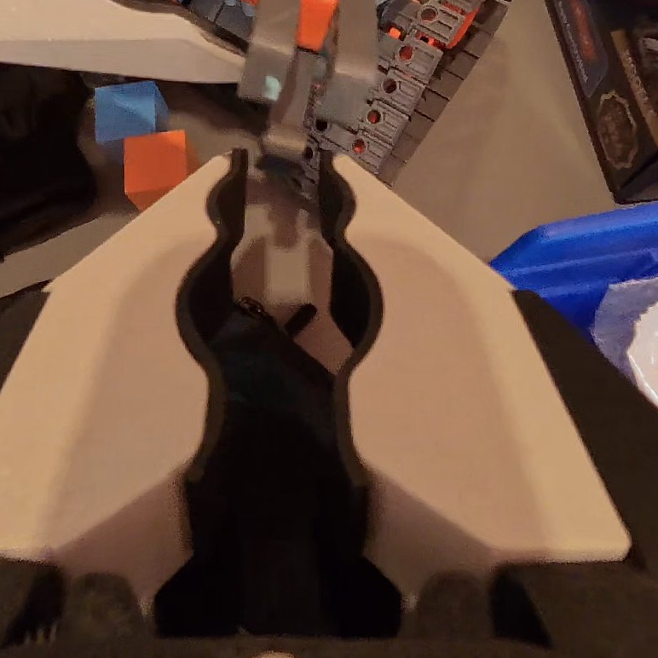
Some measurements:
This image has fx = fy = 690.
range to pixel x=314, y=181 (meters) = 0.27
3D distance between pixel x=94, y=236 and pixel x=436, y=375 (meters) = 0.24
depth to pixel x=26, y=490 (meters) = 0.07
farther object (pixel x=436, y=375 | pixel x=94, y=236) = pixel x=94, y=236
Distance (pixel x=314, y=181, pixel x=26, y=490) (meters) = 0.22
